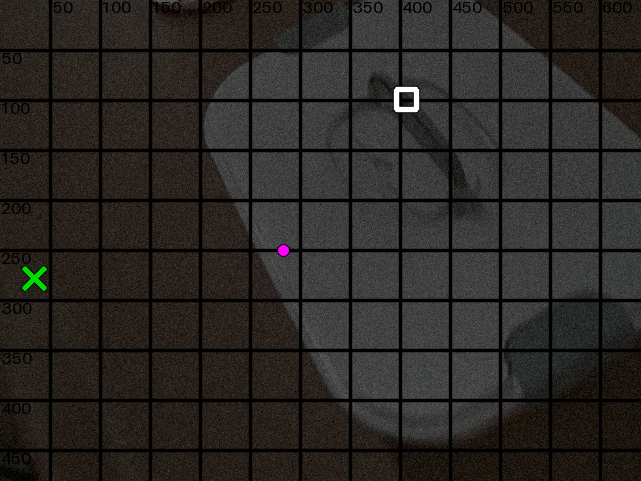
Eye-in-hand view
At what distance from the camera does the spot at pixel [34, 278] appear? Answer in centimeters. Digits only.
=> 63.3
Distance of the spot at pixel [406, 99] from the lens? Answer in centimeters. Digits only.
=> 38.1
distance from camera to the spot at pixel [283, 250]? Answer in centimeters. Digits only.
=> 39.4
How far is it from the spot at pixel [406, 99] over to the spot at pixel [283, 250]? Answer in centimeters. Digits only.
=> 12.2
